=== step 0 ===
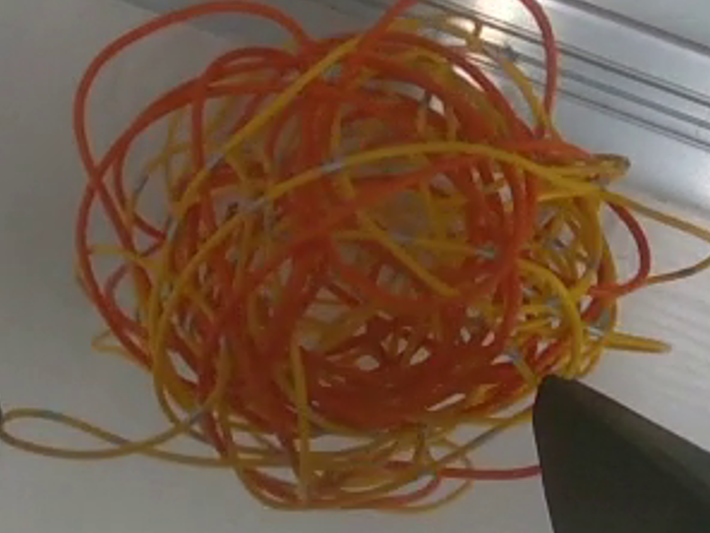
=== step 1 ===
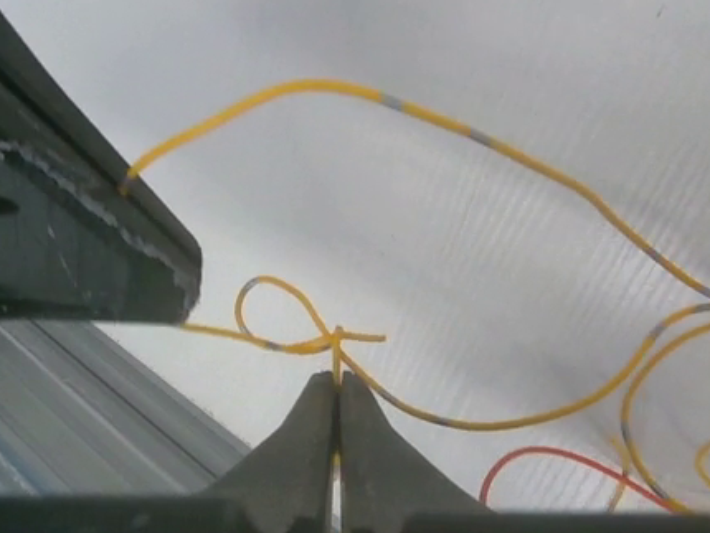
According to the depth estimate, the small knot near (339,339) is 24.1 cm from the camera.
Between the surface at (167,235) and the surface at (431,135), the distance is 13.5 cm.
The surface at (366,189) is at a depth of 23.6 cm.
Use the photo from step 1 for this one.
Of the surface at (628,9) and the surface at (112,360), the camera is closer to the surface at (628,9).
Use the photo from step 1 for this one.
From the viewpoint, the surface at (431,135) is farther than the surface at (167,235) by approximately 11.5 cm.
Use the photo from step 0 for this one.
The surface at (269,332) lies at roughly 17.3 cm from the camera.
